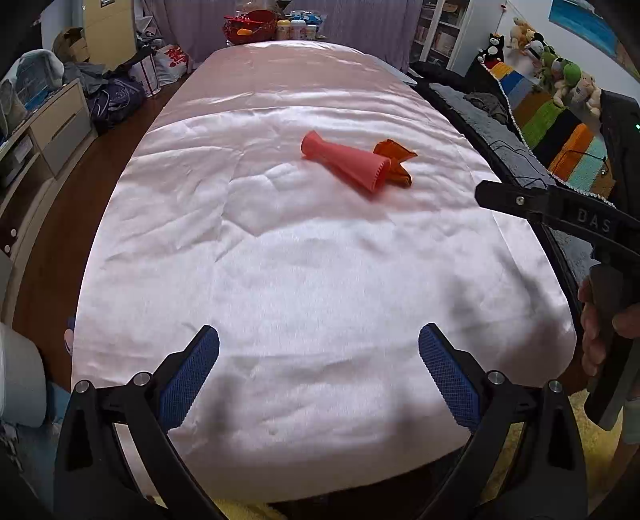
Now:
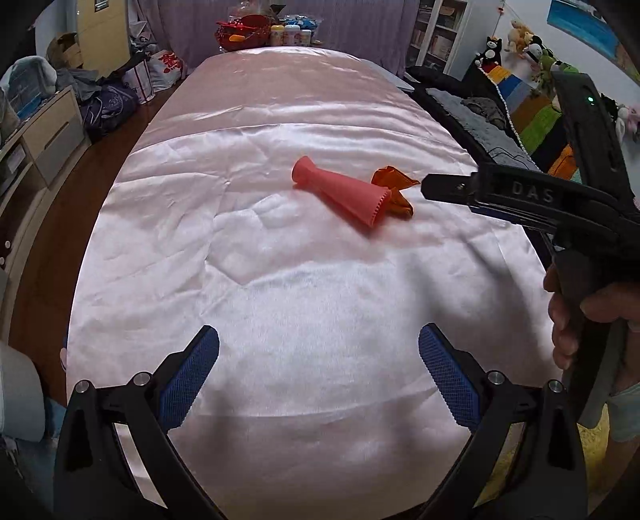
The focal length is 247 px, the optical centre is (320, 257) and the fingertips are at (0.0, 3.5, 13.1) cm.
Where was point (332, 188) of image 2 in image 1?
[338, 157]
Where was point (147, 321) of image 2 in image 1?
[163, 271]
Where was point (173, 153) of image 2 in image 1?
[189, 130]
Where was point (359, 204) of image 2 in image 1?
[362, 171]
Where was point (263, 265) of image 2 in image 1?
[274, 220]
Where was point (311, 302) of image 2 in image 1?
[318, 252]
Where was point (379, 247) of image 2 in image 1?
[380, 208]
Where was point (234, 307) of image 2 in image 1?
[247, 257]
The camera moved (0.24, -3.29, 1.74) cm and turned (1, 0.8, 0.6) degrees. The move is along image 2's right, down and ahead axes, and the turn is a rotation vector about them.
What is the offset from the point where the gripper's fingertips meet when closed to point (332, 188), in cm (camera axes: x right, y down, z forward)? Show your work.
Same point in image 1: (338, 157)
Lens distortion: too large to triangulate
Estimated depth ≈ 21.0 cm
Right of the camera ≈ 1.0 cm
Down from the camera ≈ -6.1 cm
Offset = (right, down, depth) - fingertips = (1.0, -6.1, 21.0) - (0.0, 3.5, 13.1) = (1.0, -9.6, 7.9) cm
Between the fingers? no
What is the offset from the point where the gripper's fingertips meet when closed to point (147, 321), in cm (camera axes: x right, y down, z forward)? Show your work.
Same point in image 1: (163, 271)
Lens distortion: too large to triangulate
Estimated depth ≈ 14.5 cm
Right of the camera ≈ -12.8 cm
Down from the camera ≈ 4.7 cm
Offset = (right, down, depth) - fingertips = (-12.8, 4.7, 14.5) - (0.0, 3.5, 13.1) = (-12.8, 1.2, 1.4) cm
Between the fingers? no
